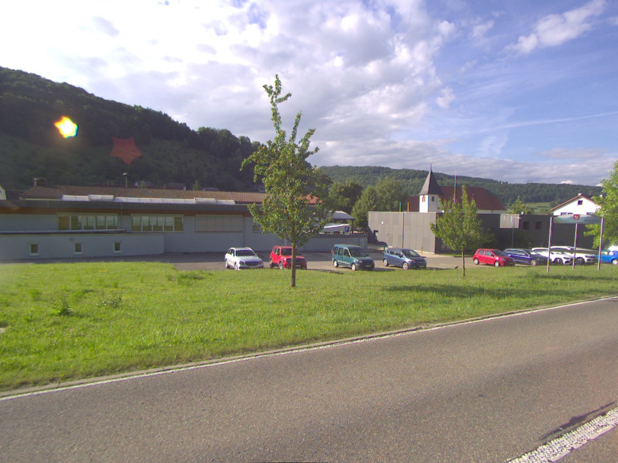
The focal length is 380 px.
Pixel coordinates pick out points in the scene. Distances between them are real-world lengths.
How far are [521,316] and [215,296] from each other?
7243mm

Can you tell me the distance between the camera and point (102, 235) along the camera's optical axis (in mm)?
32950

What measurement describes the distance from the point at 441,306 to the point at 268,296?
440cm

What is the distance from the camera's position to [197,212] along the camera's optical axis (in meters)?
38.1

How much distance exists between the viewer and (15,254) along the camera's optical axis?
29767 millimetres

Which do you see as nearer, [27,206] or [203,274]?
[203,274]

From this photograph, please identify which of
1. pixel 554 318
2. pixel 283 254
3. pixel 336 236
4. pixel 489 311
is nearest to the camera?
pixel 554 318

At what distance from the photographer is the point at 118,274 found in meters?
17.4

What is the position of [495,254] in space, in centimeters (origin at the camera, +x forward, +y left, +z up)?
(3453, -1652, -193)

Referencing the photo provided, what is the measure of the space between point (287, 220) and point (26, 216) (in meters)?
30.2

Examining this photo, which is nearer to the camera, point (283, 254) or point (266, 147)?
point (266, 147)

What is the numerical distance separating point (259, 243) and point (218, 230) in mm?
4593

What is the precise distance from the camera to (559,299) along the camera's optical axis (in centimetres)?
957

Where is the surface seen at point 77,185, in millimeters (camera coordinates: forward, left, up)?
(53926, 33785, 6497)

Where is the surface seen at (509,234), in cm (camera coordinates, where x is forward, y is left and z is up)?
(5057, -2600, -43)

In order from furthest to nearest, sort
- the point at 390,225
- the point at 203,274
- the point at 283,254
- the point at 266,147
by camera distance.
the point at 390,225
the point at 283,254
the point at 203,274
the point at 266,147

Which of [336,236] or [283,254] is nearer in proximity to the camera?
[283,254]

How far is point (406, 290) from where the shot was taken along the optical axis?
1182cm

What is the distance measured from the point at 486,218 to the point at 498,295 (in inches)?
1767

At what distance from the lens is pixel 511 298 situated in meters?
9.16

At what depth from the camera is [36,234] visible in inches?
1199

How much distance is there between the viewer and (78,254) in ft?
102

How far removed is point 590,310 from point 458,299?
2.86 m
